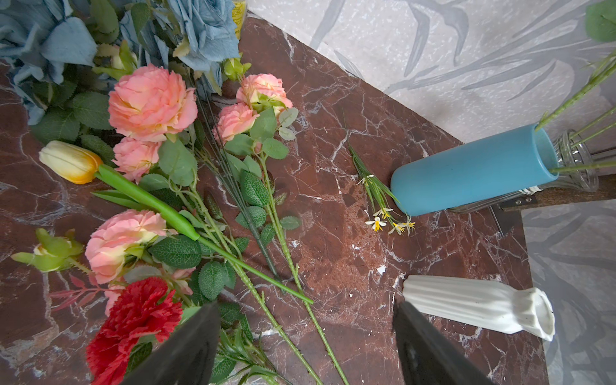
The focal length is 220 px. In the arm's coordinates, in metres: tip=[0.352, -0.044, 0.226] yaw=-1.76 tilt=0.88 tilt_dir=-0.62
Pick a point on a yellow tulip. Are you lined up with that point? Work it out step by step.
Yellow tulip: pixel (73, 162)
Spot straight below the gripper: (233, 281)
Gap right in the image ~ -0.162 m
Gap up in the image ~ 0.108 m
Image right, in the arm's axes = (cos(yaw), sin(yaw)) = (cos(-1.76), sin(-1.76)) = (-0.188, -0.982)
Image up, in the arm's axes = (-sin(yaw), cos(yaw)) = (0.982, -0.188)
Move = gap right * image right + gap up * image up = -0.162 * (-0.188, -0.982) + 0.108 * (0.982, -0.188) = (0.137, 0.139) m
Goal = tip + move = (0.352, -0.044) + (0.137, 0.139) = (0.489, 0.095) m
Distance to move = sqrt(0.137**2 + 0.139**2) = 0.195 m
Lined up (within 0.02 m)? 0.195 >= 0.02, so no
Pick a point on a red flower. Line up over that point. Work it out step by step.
Red flower: pixel (140, 317)
Spot straight below the gripper: (233, 281)
Gap right in the image ~ -0.080 m
Gap up in the image ~ -0.015 m
Image right, in the arm's axes = (cos(yaw), sin(yaw)) = (cos(-1.76), sin(-1.76)) = (-0.188, -0.982)
Image up, in the arm's axes = (-sin(yaw), cos(yaw)) = (0.982, -0.188)
Move = gap right * image right + gap up * image up = -0.080 * (-0.188, -0.982) + (-0.015) * (0.982, -0.188) = (0.000, 0.081) m
Goal = tip + move = (0.352, -0.044) + (0.000, 0.081) = (0.352, 0.037) m
Distance to move = sqrt(0.000**2 + 0.081**2) = 0.081 m
Lined up already (within 0.02 m)? 0.081 >= 0.02, so no
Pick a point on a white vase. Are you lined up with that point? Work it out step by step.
White vase: pixel (484, 303)
Spot straight below the gripper: (233, 281)
Gap right in the image ~ 0.301 m
Gap up in the image ~ -0.030 m
Image right, in the arm's axes = (cos(yaw), sin(yaw)) = (cos(-1.76), sin(-1.76)) = (-0.188, -0.982)
Image up, in the arm's axes = (-sin(yaw), cos(yaw)) = (0.982, -0.188)
Move = gap right * image right + gap up * image up = 0.301 * (-0.188, -0.982) + (-0.030) * (0.982, -0.188) = (-0.086, -0.290) m
Goal = tip + move = (0.352, -0.044) + (-0.086, -0.290) = (0.266, -0.334) m
Distance to move = sqrt((-0.086)**2 + (-0.290)**2) = 0.302 m
Lined up (within 0.02 m)? 0.302 >= 0.02, so no
